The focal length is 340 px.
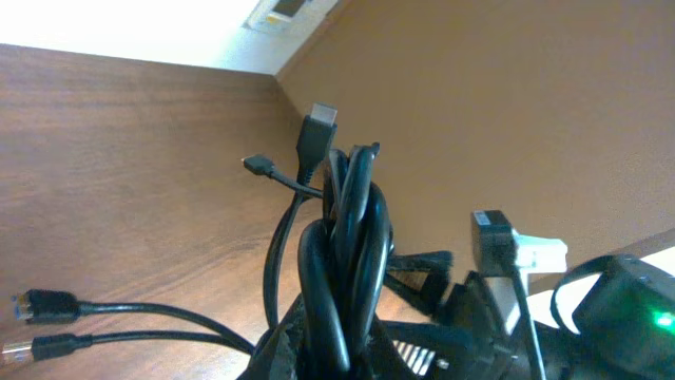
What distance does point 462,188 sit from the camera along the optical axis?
834mm

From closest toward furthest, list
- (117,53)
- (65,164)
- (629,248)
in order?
(65,164), (117,53), (629,248)

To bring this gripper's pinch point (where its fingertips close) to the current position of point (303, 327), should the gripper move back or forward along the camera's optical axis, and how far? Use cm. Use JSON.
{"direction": "back", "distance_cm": 2.2}

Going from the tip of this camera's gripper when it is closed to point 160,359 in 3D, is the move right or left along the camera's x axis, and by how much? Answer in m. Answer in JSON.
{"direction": "left", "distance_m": 0.211}

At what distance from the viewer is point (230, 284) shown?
20.79 inches

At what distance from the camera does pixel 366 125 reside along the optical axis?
916mm

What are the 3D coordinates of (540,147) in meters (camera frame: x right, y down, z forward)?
(0.441, -0.095, 0.742)

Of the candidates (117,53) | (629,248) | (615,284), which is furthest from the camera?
(629,248)

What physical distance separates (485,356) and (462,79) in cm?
70.8

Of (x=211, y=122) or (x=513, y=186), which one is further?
(x=513, y=186)

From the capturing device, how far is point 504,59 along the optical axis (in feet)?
2.443

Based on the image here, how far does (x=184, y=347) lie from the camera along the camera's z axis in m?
0.430

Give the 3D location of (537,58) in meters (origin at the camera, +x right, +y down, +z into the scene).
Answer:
(0.421, -0.279, 0.717)

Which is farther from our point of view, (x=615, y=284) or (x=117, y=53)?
(x=117, y=53)

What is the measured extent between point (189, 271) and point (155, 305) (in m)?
0.075

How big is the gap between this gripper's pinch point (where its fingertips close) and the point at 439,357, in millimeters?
158

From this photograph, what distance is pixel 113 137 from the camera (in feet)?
1.706

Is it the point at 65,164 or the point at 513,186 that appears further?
the point at 513,186

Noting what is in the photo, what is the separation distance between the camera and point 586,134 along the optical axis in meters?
0.700

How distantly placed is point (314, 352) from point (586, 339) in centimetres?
27.1

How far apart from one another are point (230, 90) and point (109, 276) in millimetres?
522

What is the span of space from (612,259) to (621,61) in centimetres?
60.9

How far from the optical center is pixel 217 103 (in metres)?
0.748

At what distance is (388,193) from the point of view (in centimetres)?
92.2

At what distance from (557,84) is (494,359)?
689mm

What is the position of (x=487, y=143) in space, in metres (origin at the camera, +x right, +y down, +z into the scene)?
(0.346, -0.110, 0.790)

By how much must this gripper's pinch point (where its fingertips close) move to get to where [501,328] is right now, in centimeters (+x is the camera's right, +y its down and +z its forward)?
(11.8, 6.5, 14.8)
